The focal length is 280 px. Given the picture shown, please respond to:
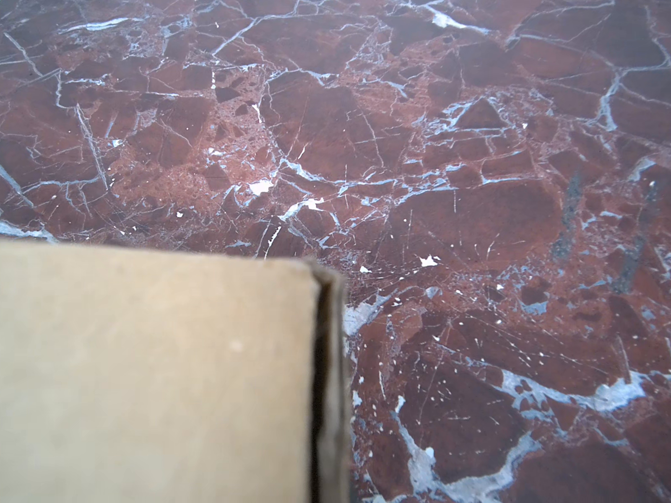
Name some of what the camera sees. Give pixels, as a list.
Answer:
- blurred cardboard (103,370)

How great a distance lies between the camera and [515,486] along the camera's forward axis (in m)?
0.181

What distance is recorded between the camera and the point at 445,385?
0.200 m

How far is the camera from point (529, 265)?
0.237 meters

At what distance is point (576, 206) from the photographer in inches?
10.20

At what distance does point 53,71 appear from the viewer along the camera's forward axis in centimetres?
32.2

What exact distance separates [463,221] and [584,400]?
0.435 ft

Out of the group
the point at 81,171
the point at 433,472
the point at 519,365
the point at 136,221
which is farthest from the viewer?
the point at 81,171

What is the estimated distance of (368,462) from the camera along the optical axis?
180 millimetres

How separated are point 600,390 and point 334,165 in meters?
0.242

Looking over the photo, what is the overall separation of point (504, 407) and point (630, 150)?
24.3 cm

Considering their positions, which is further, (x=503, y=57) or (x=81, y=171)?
(x=503, y=57)

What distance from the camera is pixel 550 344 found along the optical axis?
21.4cm

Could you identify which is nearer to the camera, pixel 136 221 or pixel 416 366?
pixel 416 366

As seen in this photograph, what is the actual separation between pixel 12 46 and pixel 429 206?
0.588 meters

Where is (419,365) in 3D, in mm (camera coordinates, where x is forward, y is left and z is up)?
(204, -56, -74)

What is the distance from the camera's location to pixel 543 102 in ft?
0.999

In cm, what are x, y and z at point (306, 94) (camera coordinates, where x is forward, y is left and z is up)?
(30.7, 3.3, 16.0)
